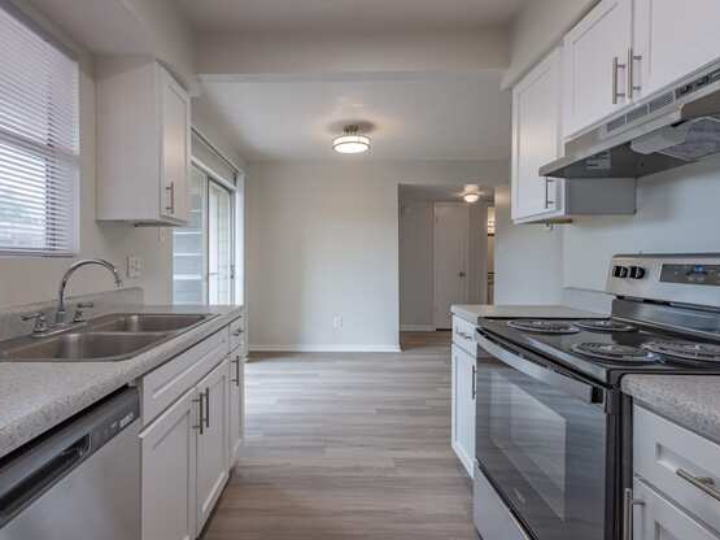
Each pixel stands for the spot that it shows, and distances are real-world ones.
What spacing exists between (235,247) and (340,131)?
74.9 inches

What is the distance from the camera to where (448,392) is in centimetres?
373

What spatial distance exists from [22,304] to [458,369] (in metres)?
1.99

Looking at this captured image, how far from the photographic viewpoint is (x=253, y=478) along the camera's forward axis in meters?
2.26

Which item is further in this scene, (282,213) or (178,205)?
(282,213)

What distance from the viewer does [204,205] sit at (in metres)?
3.95

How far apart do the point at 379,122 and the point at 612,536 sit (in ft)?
11.6

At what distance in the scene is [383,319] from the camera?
539 cm

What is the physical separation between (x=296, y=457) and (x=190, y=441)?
1.09m

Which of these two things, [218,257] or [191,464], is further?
[218,257]

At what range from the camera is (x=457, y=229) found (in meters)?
7.14

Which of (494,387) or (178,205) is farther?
(178,205)

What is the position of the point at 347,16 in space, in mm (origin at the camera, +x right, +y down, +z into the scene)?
(-74, -1407, 2315)

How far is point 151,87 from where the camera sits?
2.02 meters

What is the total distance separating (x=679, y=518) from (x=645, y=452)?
13 centimetres

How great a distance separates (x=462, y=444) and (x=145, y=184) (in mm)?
2105

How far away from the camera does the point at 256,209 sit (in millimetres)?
5313

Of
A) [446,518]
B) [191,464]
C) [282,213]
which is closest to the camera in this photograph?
[191,464]

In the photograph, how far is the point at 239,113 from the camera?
3.59 meters

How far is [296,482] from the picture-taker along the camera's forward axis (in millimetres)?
2227

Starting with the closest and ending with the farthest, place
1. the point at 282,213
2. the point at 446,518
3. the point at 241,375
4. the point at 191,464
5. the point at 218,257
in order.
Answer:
the point at 191,464
the point at 446,518
the point at 241,375
the point at 218,257
the point at 282,213

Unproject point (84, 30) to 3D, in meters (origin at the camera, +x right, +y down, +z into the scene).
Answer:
(-1.21, -1.06, 1.81)

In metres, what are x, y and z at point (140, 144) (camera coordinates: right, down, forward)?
(-1.08, -0.62, 2.03)
